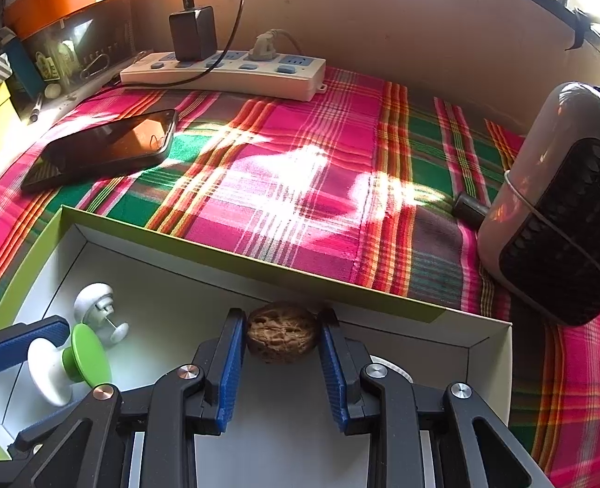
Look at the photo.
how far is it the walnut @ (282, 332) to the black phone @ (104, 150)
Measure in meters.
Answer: Roughly 0.208 m.
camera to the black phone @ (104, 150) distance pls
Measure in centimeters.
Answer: Roughly 18.8 cm.
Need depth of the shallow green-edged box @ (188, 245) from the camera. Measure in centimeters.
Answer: Roughly 11.3 cm.
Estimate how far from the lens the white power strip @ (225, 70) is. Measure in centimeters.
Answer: Roughly 24.8 cm.
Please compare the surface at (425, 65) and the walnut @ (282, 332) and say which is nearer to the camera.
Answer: The walnut @ (282, 332).
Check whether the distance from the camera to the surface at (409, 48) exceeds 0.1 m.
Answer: Yes.
